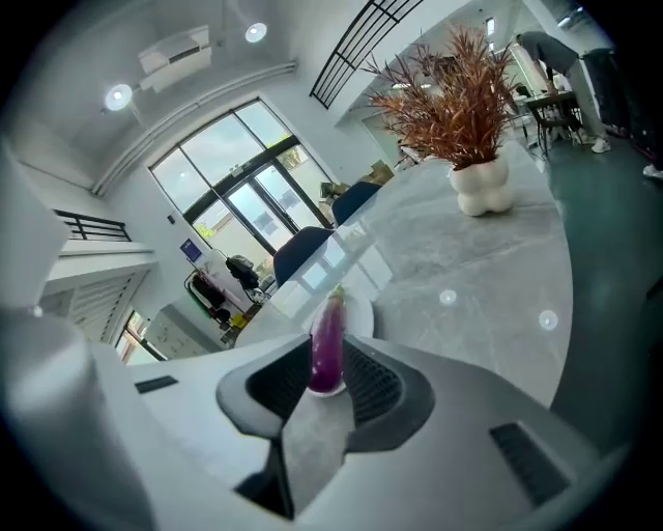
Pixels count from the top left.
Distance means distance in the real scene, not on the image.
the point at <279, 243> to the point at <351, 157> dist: 3.3 meters.
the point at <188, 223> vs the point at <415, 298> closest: The point at <415, 298>.
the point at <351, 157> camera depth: 4.2 meters.
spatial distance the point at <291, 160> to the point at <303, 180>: 0.7 meters.
